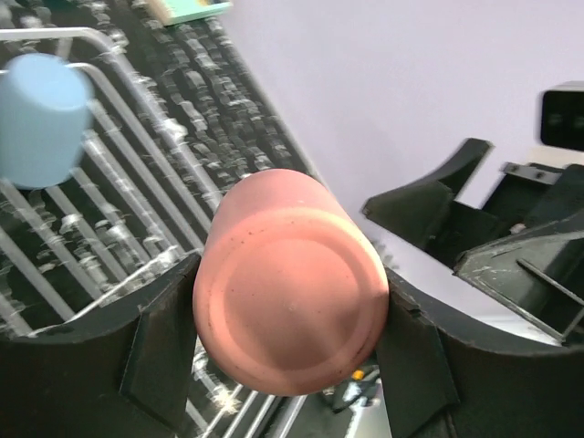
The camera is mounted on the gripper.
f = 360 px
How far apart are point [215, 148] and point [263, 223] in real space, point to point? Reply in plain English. Point [263, 223] lies at a distance from point [215, 148] of about 48.3 cm.
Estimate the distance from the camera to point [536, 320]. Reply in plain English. The camera depth at point [536, 320] is 18.9 cm.
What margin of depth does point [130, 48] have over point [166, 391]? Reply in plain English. Along the depth axis, point [130, 48] lies beyond point [166, 391] by 41.5 cm.
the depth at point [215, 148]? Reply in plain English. The distance from the camera to point [215, 148] comes out to 55.6 cm.
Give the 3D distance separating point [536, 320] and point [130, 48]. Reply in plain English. The actual distance between point [536, 320] and point [130, 48] is close to 57.3 cm.
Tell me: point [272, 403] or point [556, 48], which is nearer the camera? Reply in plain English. From the camera's viewpoint, the closer of point [272, 403] and point [556, 48] is point [272, 403].
